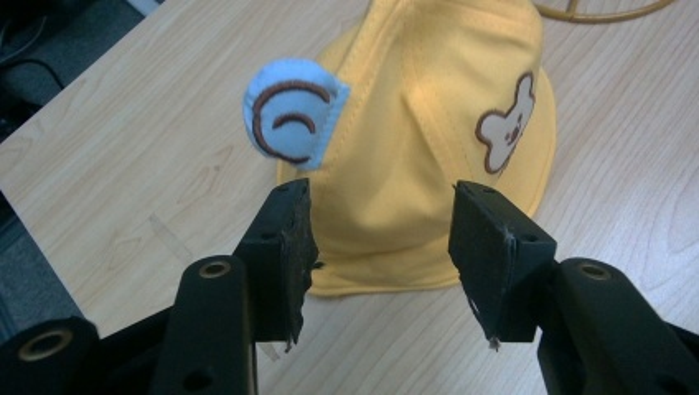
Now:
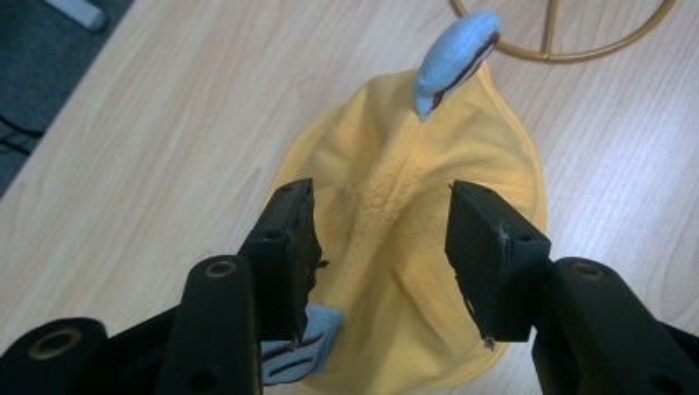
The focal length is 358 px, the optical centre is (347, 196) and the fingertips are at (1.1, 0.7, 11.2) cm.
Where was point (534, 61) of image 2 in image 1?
[559, 20]
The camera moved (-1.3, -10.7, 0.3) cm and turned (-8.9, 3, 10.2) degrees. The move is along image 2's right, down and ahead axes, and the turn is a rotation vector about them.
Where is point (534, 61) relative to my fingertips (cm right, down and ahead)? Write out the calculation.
In image 1: (559, 20)
Lens distortion: small
With the camera's turn undone = (559, 20) rotated by (8.9, -3, -10.2) degrees = (513, -86)
Shift in y = -86 - 61 = -147 px
Pixels from centre = -86 - 196 = -282 px
Depth = (focal length * move down - pixels from centre * move ahead) / shift = (358 * (-10.7) - (-282) * 0.3) / (-147) = (-3830.6 - (-84.6)) / (-147) = -3746 / (-147) = 25.5 cm
Right of the camera: about 13.5 cm
Down from the camera: about -9.8 cm
Offset = (right, down, depth) - fingertips = (13.5, -9.8, 25.5) - (1.1, 0.7, 11.2) = (12.4, -10.5, 14.3) cm
Between the fingers? no
